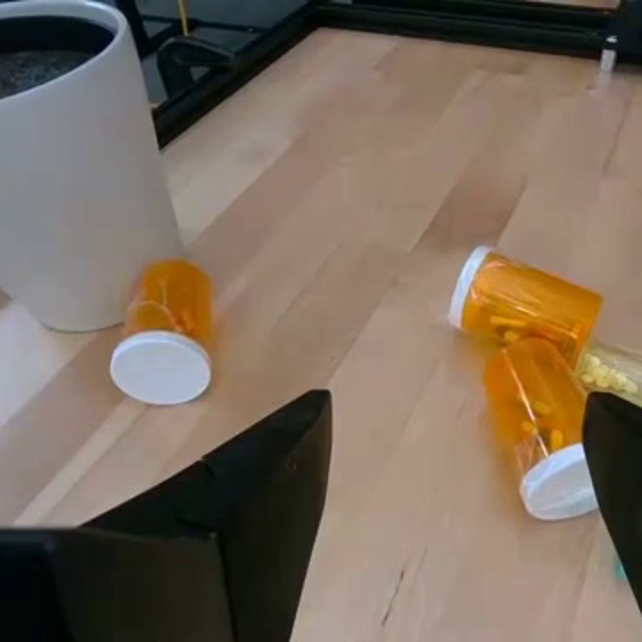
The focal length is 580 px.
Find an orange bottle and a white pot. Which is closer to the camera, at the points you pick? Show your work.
Orange bottle: at (159, 359), depth ≈ 27.2 cm
White pot: at (25, 170), depth ≈ 24.7 cm
Comparison: 24.7 < 27.2
Closer to the camera: white pot
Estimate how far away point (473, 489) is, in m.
0.254
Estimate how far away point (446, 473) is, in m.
0.260
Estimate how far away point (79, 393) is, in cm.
30.2
